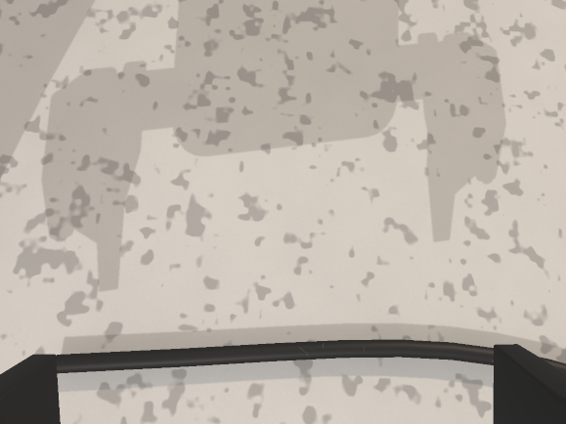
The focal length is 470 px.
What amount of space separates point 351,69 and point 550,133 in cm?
8.7

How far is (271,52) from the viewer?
0.635 feet

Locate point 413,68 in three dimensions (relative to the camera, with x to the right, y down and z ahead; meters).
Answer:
(0.055, -0.060, 0.198)

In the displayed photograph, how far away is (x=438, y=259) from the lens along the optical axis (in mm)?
177

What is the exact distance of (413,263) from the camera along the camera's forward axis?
175 millimetres

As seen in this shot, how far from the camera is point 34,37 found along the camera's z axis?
18.4cm

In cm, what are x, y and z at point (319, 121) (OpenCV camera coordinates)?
(1.4, -3.6, 18.7)

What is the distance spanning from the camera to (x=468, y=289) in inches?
6.88

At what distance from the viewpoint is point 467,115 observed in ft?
0.639

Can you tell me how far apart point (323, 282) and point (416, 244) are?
0.128 ft

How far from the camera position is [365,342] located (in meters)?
0.161

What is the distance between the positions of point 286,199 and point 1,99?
115mm

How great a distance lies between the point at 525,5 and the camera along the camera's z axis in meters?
0.213

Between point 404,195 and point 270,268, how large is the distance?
5.9 centimetres

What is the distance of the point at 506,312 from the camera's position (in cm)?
17.4

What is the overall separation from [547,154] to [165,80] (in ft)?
0.517

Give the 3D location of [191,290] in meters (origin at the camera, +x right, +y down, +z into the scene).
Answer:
(-0.032, 0.028, 0.164)

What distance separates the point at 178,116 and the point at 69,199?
51 millimetres
